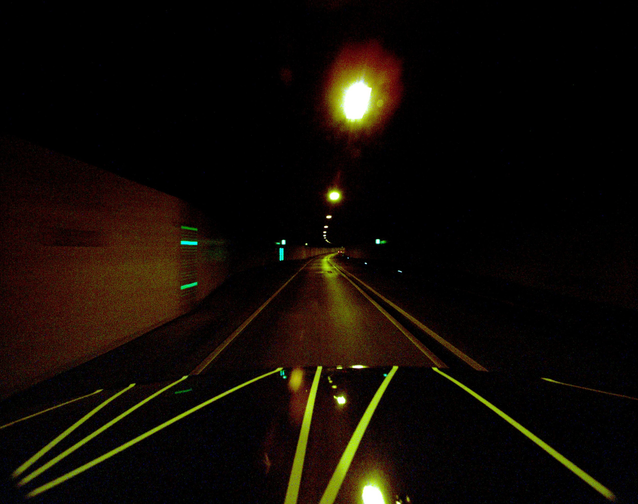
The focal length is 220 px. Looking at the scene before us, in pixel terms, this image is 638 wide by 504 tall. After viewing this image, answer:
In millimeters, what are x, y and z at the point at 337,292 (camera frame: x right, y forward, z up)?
(690, 8829, -1513)

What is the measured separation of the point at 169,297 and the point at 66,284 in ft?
6.31

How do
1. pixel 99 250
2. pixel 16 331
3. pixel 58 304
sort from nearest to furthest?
1. pixel 16 331
2. pixel 58 304
3. pixel 99 250

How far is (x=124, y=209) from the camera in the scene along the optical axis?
3.52 meters

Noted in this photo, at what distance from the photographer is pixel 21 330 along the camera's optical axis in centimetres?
230

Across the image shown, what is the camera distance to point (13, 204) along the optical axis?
7.40ft

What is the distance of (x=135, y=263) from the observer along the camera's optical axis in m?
3.73

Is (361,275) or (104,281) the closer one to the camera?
(104,281)

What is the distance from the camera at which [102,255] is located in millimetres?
3163

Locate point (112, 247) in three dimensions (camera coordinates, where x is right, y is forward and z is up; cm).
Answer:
(-308, 333, 10)

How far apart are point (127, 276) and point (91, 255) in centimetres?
64

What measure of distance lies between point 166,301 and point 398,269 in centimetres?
1621

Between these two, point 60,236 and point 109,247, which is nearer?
point 60,236

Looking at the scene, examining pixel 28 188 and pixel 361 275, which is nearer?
pixel 28 188

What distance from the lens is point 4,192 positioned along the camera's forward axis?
2175 mm

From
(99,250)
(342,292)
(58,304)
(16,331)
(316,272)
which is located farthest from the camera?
(316,272)

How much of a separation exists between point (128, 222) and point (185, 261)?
5.31 feet

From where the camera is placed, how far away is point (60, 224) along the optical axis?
2.66 m

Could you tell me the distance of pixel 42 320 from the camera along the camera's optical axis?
2.47 m

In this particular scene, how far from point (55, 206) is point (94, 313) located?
1426 mm

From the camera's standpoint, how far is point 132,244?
3673 millimetres

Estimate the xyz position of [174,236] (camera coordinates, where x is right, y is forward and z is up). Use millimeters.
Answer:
(-3084, 4738, 386)

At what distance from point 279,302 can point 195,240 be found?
3.15m
